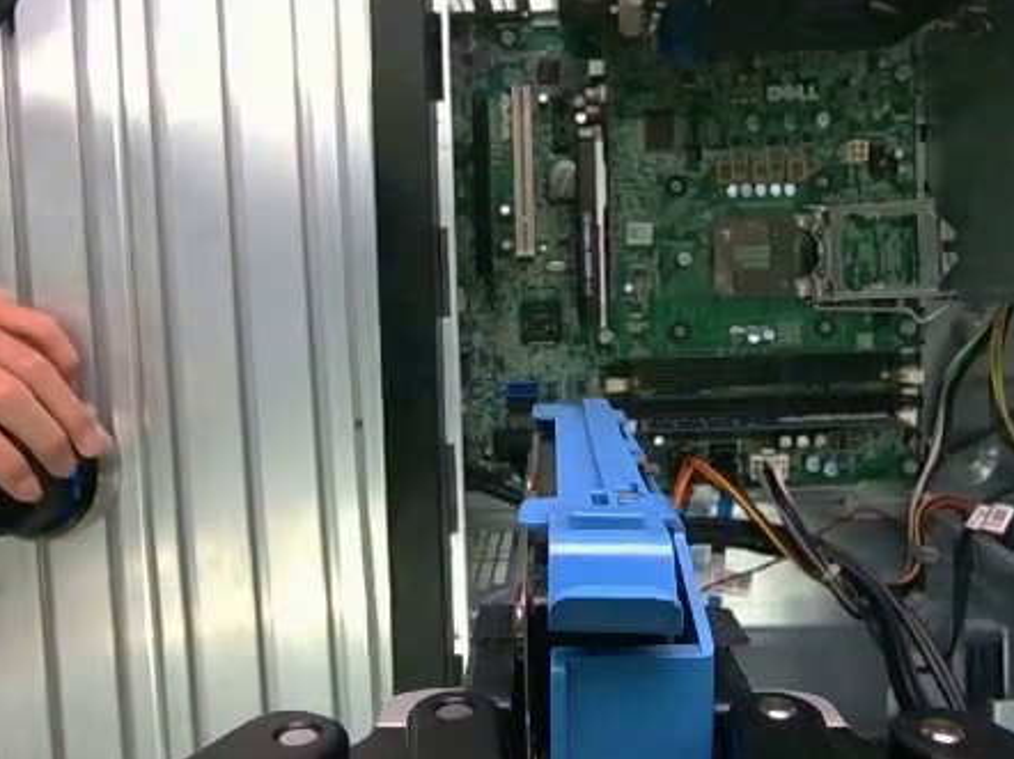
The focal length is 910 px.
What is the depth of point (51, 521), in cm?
45.9
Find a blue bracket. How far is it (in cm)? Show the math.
Position in the image: (629, 666)
Endpoints: (548, 629), (705, 613)
Apparent size = √((705 - 548)² + (629 - 613)²) = 158 px
Physical size ≈ 2.2 cm
Distance from the camera = focal length · physical size / apparent size = 910 · 2.2 / 158 = 12.7 cm
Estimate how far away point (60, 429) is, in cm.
45.1
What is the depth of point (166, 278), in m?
0.494
